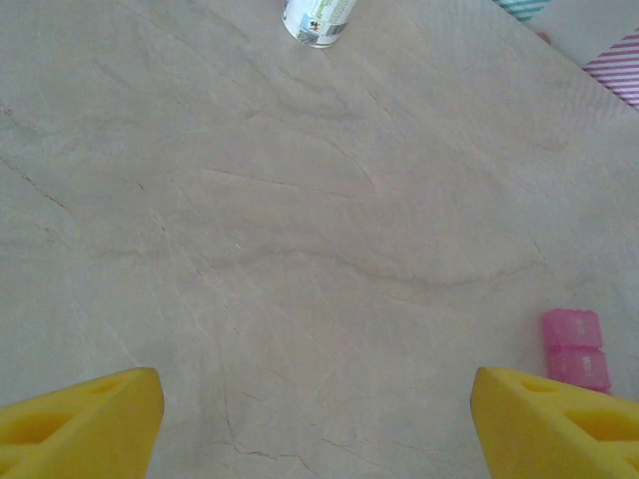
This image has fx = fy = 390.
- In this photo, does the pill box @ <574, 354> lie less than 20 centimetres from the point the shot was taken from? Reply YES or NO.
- NO
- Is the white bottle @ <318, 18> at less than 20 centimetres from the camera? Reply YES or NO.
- NO
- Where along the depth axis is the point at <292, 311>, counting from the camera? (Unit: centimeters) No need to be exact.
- 24 centimetres
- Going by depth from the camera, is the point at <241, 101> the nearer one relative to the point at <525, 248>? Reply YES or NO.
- YES
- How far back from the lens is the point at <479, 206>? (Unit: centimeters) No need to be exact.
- 32 centimetres
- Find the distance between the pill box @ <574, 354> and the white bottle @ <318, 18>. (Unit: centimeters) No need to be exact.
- 31 centimetres
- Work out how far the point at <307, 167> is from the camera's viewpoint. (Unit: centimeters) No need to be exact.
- 27 centimetres
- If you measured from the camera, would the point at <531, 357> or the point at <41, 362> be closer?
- the point at <41, 362>
